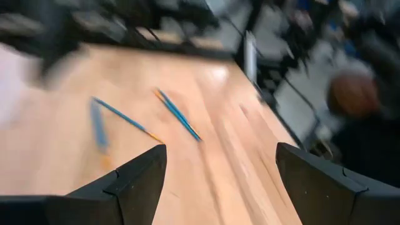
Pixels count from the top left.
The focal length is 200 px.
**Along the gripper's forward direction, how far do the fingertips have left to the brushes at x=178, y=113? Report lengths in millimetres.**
306 millimetres from the fingertips.

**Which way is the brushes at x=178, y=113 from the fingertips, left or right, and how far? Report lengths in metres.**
About 0.060 metres to the left.

